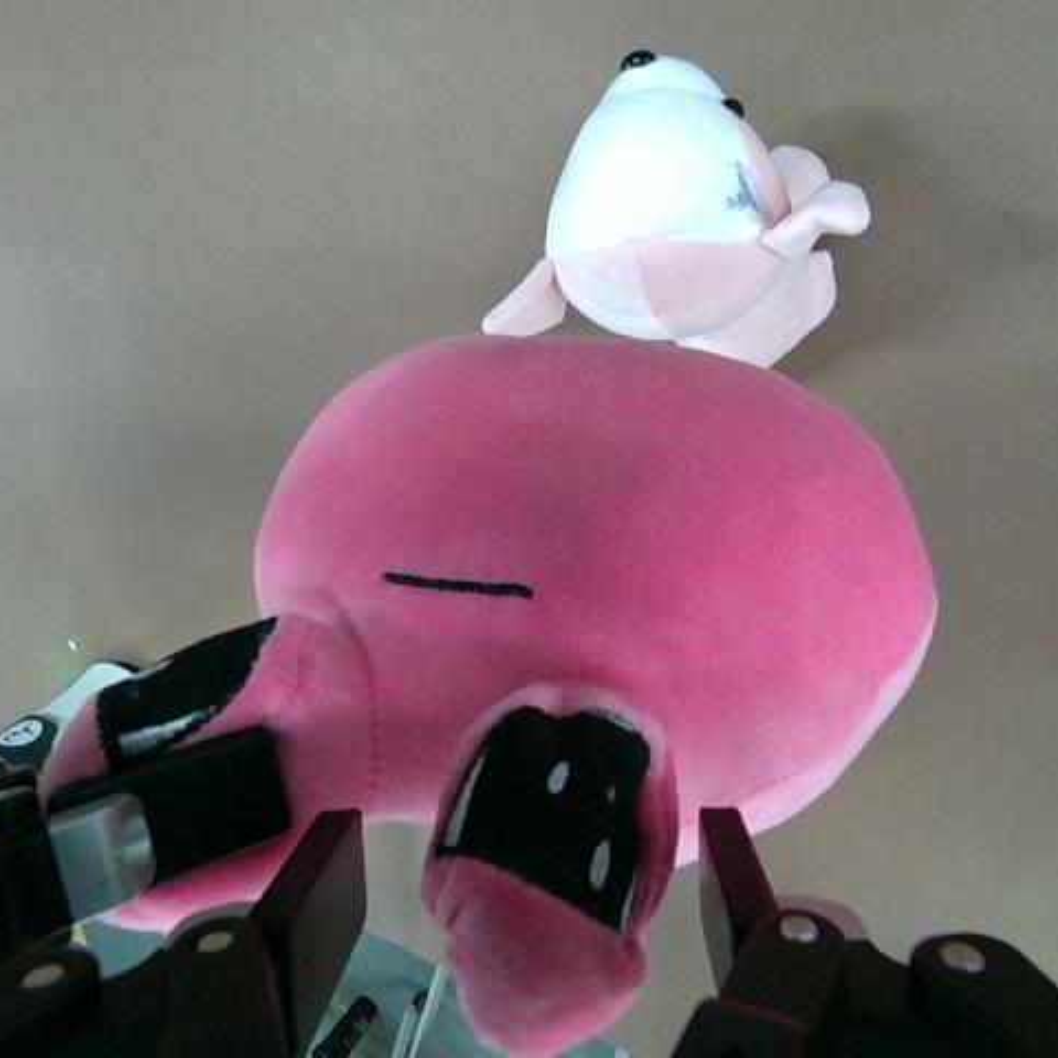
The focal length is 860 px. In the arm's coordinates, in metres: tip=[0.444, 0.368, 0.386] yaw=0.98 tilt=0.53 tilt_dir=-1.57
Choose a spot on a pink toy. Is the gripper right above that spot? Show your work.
Pink toy: pixel (591, 589)
Spot straight below the gripper: (529, 843)
Gap right in the picture ≈ -0.001 m
Gap up in the picture ≈ 0.039 m
Picture right, in the arm's axes = (cos(yaw), sin(yaw)) = (cos(0.98), sin(0.98)) = (0.557, 0.830)
Picture up, in the arm's axes = (-sin(yaw), cos(yaw)) = (-0.830, 0.557)
Move = gap right · picture right + gap up · picture up = -0.001 · (0.557, 0.830) + 0.039 · (-0.830, 0.557) = (-0.033, 0.021) m
New position = tip + move = (0.444, 0.368) + (-0.033, 0.021) = (0.411, 0.389) m
Distance to move = √((-0.033)² + 0.021²) = 0.039 m
Lined up (within 0.02 m)? 0.039 ≥ 0.02, so no
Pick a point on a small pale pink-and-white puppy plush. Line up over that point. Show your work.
Small pale pink-and-white puppy plush: pixel (684, 225)
Spot straight below the gripper: (529, 843)
Gap right in the picture ≈ -0.049 m (measured in the arm's xy plane; from this camera angle, the point appears right of the landing spot)
Gap up in the picture ≈ 0.098 m
Picture right, in the arm's axes = (cos(yaw), sin(yaw)) = (cos(0.98), sin(0.98)) = (0.557, 0.830)
Picture up, in the arm's axes = (-sin(yaw), cos(yaw)) = (-0.830, 0.557)
Move = gap right · picture right + gap up · picture up = -0.049 · (0.557, 0.830) + 0.098 · (-0.830, 0.557) = (-0.109, 0.014) m
New position = tip + move = (0.444, 0.368) + (-0.109, 0.014) = (0.335, 0.382) m
Distance to move = √((-0.109)² + 0.014²) = 0.110 m
Already lined up (within 0.02 m)? 0.110 ≥ 0.02, so no
